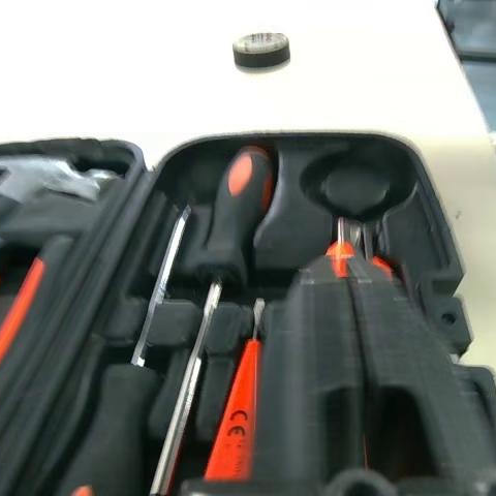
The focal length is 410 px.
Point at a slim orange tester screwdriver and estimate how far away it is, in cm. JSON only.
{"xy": [236, 412], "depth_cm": 13.0}
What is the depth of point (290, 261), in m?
0.176
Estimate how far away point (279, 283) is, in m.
0.178
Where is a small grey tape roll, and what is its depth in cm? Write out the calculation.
Location: (260, 50)
Edges: (234, 52), (288, 48)
Size in the image = √((288 − 234)² + (52 − 48)²) = 54 px
True size ≈ 4.9 cm
Depth = focal length × true size / size in the image = 410 × 4.9 / 54 = 37.2 cm
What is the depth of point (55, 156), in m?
0.234
